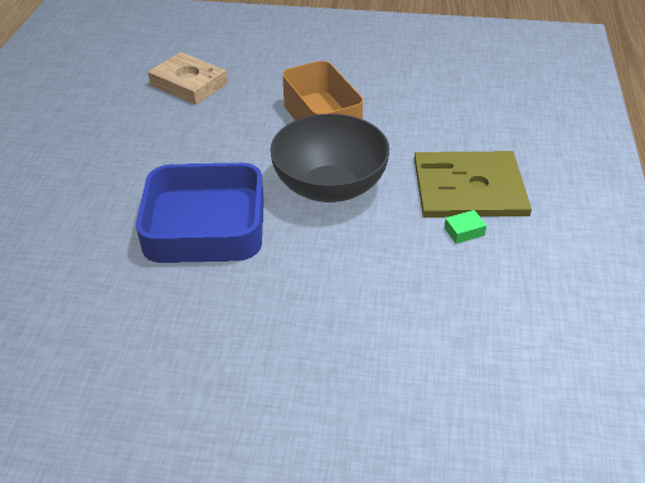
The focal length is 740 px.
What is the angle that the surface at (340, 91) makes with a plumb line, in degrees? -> about 0 deg
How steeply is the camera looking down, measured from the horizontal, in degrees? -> about 44 deg
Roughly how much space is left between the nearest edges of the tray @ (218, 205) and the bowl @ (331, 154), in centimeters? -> about 1.9 centimeters
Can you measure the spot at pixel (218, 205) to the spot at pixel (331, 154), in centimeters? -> about 19.9 centimeters
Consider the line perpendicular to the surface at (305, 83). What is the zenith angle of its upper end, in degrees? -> about 90 deg
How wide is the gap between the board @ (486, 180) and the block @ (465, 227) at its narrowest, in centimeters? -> about 0.7 centimeters
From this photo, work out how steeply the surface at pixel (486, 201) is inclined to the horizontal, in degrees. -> about 0 deg
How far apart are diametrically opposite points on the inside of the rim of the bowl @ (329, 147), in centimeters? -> about 16.7 centimeters
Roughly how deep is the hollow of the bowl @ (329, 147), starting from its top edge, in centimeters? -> about 6.5 centimeters
